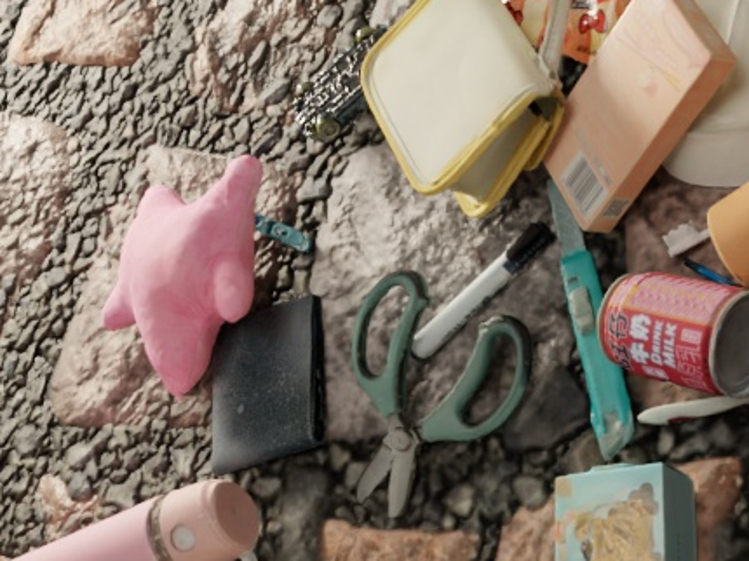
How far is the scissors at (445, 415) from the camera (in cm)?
107.7
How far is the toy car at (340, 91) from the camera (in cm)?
120.4
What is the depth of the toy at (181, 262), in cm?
119.3
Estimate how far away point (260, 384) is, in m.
1.155
